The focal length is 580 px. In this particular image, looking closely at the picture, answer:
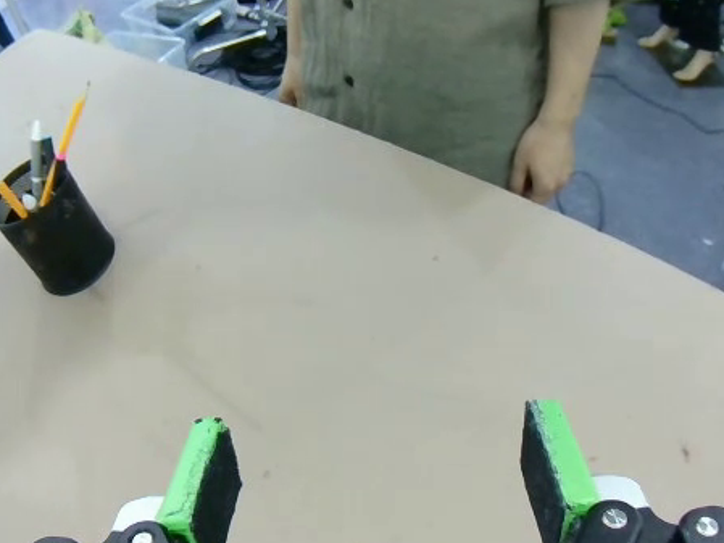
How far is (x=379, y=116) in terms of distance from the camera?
0.687 m

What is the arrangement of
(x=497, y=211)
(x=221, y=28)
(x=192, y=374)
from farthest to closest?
(x=221, y=28), (x=497, y=211), (x=192, y=374)

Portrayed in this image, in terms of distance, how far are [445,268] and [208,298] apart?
18.8 cm

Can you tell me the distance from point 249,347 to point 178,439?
3.39 inches

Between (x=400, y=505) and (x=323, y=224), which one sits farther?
(x=323, y=224)

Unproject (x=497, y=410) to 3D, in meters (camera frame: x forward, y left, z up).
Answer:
(0.374, -0.090, -0.091)

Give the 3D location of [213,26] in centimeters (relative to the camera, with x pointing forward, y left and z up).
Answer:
(241.4, 66.1, 109.8)

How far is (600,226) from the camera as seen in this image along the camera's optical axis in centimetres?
156.3

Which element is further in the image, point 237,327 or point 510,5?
point 510,5

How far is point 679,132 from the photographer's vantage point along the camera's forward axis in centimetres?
177.1

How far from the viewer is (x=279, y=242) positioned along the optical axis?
484 millimetres

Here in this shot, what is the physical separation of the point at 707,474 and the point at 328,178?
391mm

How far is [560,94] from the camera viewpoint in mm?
617

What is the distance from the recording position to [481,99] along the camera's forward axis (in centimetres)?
63.6

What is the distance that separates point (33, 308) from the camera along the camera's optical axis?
0.476 metres

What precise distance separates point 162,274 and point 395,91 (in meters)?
0.341

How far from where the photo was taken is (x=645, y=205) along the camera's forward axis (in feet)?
5.224

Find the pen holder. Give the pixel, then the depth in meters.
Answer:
(55, 239), 0.434 meters
